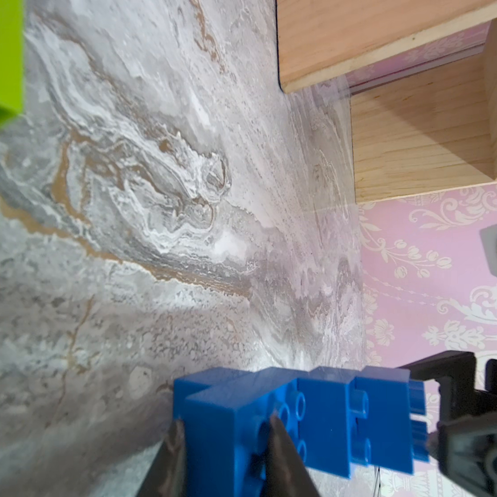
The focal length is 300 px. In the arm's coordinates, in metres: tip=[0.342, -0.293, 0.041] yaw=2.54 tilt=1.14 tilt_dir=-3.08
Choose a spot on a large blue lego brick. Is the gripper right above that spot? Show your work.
Large blue lego brick: at (226, 414)
Where the gripper would land: (158, 415)
Error right in the image ≈ -0.011 m (measured parallel to the ground, though from here the point appears right of the landing spot)
Error up in the image ≈ 0.009 m
Image right, in the arm's axes = (cos(yaw), sin(yaw)) = (cos(2.54), sin(2.54)) = (-0.824, 0.566)
Image up, in the arm's axes = (-sin(yaw), cos(yaw)) = (-0.566, -0.824)
Move = error right × image right + error up × image up = -0.011 × (-0.824, 0.566) + 0.009 × (-0.566, -0.824) = (0.004, -0.014) m
Goal = tip + move = (0.342, -0.293) + (0.004, -0.014) = (0.346, -0.307) m
Distance to move = √(0.004² + (-0.014)²) = 0.015 m
Lined up (within 0.02 m)? 0.015 < 0.02, so yes
